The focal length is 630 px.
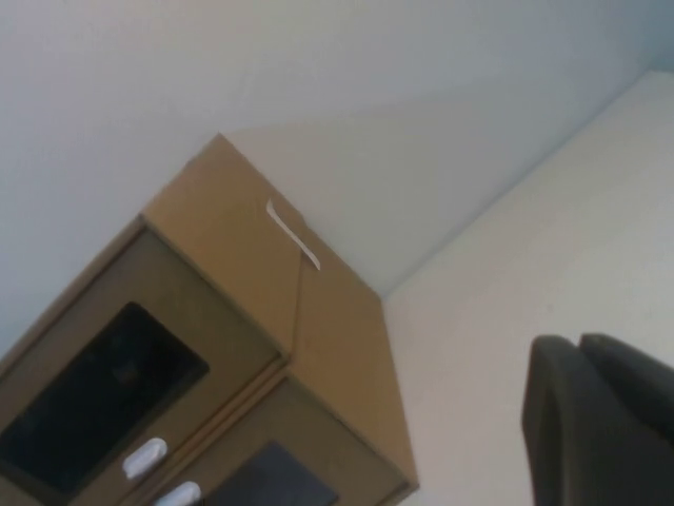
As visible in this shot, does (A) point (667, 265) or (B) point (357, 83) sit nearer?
(A) point (667, 265)

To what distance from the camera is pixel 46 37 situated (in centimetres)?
65.8

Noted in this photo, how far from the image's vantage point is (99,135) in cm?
70.7

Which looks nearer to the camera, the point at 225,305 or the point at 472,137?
the point at 225,305

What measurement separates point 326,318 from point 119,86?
34.4cm

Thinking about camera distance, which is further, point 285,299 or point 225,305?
point 285,299

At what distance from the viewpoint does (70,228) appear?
748 mm

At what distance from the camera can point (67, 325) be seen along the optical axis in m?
0.462

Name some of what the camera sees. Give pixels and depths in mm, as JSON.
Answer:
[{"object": "pale wall", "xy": [316, 63], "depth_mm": 710}]

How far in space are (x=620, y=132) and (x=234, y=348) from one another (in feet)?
1.521

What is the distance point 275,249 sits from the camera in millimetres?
593

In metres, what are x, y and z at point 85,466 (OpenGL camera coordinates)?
(-0.194, -0.165, -0.512)

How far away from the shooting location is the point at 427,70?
724 mm

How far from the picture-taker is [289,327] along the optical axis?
0.479 meters

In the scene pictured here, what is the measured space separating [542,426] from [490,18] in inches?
26.96

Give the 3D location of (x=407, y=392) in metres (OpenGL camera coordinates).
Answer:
(0.074, -0.124, -0.597)

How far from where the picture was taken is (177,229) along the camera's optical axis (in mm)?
443

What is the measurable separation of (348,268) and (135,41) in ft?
1.162
